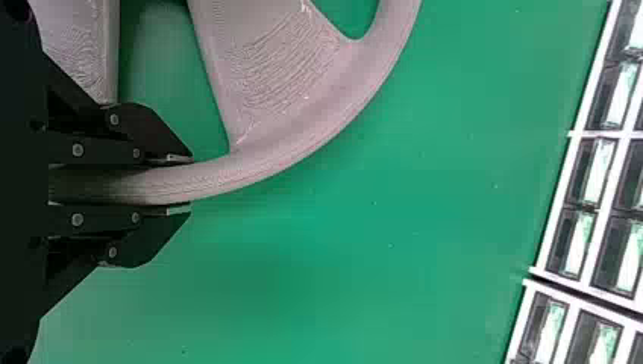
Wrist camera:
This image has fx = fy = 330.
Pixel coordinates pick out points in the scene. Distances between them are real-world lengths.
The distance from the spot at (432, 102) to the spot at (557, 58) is 18.0 centimetres.
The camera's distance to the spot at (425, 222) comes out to 29.4 centimetres.
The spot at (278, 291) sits 24.1 centimetres from the camera.
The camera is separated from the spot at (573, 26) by 35.1 centimetres.
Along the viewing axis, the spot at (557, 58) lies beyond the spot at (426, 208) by 5.2 centimetres.
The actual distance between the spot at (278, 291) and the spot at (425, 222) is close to 14.3 centimetres.
